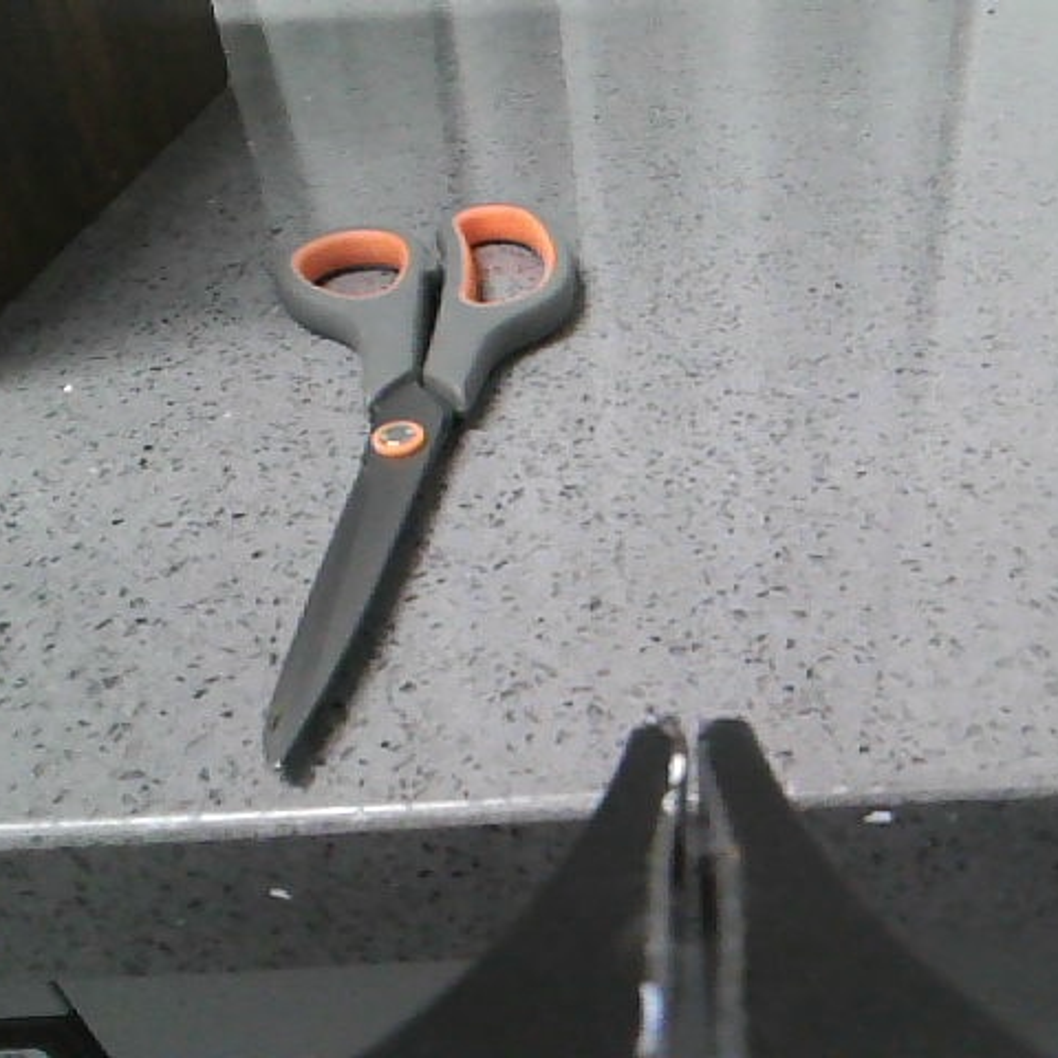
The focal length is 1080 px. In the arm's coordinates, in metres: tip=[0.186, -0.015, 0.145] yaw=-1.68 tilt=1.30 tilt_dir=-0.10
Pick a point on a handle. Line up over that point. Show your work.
Handle: at (380, 325)
Where the gripper would land: (709, 986)
Offset right in the image ≈ -0.073 m
Offset up in the image ≈ 0.163 m
Image right, in the arm's axes = (cos(yaw), sin(yaw)) = (cos(-1.68), sin(-1.68)) = (-0.109, -0.994)
Image up, in the arm's axes = (-sin(yaw), cos(yaw)) = (0.994, -0.109)
Move = offset right · image right + offset up · image up = -0.073 · (-0.109, -0.994) + 0.163 · (0.994, -0.109) = (0.170, 0.055) m
Goal = tip + move = (0.186, -0.015) + (0.170, 0.055) = (0.356, 0.040) m
Distance to move = √(0.170² + 0.055²) = 0.179 m
Already lined up (within 0.02 m)? 0.179 ≥ 0.02, so no
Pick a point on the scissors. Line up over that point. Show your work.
Scissors: at (428, 336)
Where the gripper would land: (709, 986)
Offset right in the image ≈ -0.062 m
Offset up in the image ≈ 0.164 m
Image right, in the arm's axes = (cos(yaw), sin(yaw)) = (cos(-1.68), sin(-1.68)) = (-0.109, -0.994)
Image up, in the arm's axes = (-sin(yaw), cos(yaw)) = (0.994, -0.109)
Move = offset right · image right + offset up · image up = -0.062 · (-0.109, -0.994) + 0.164 · (0.994, -0.109) = (0.170, 0.044) m
Goal = tip + move = (0.186, -0.015) + (0.170, 0.044) = (0.356, 0.029) m
Distance to move = √(0.170² + 0.044²) = 0.176 m
Already lined up (within 0.02 m)? 0.176 ≥ 0.02, so no
